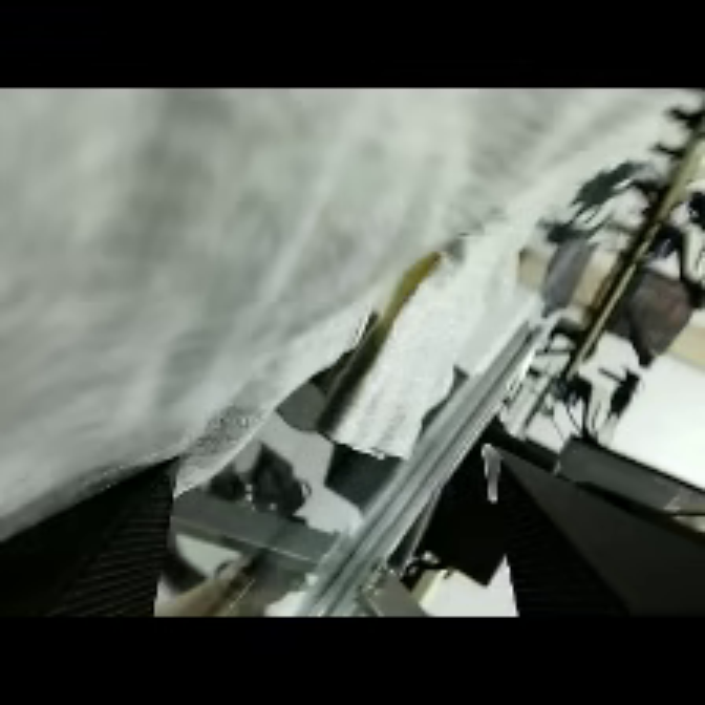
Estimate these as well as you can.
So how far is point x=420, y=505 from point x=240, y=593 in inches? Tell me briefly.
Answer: About 9.3 in.
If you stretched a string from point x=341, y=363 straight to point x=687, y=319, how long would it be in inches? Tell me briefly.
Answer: About 108.9 in.
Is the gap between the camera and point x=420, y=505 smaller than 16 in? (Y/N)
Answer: N.
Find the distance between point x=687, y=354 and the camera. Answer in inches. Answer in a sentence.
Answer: It's 155.3 in away.
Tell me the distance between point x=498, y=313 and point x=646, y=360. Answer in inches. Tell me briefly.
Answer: 106.5 in or so.
